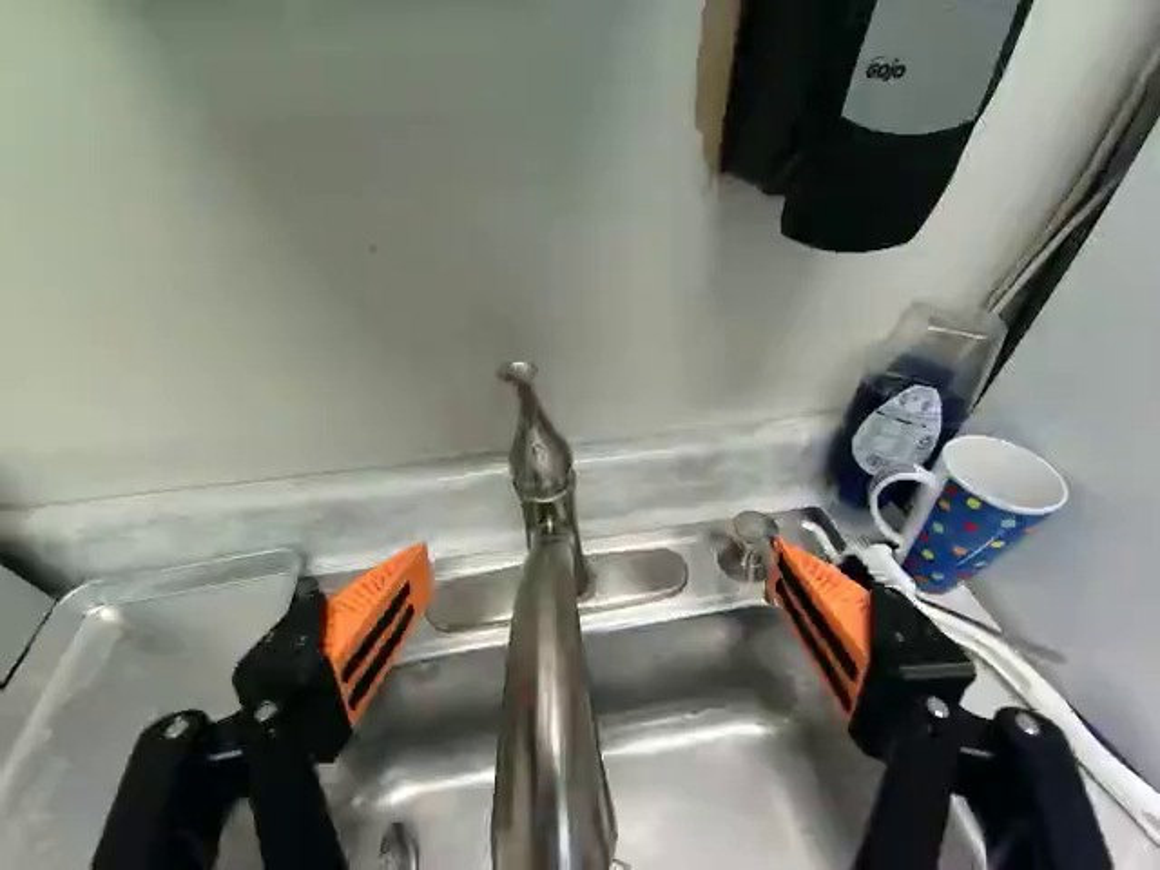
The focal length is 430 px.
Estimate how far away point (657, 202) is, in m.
0.308
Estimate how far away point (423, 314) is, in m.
0.335
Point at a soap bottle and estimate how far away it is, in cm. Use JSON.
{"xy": [925, 379], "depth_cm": 36.7}
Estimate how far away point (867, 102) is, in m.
0.203
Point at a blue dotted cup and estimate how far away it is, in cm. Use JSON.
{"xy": [988, 490], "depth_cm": 34.7}
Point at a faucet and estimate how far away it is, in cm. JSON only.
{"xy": [553, 820], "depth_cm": 16.3}
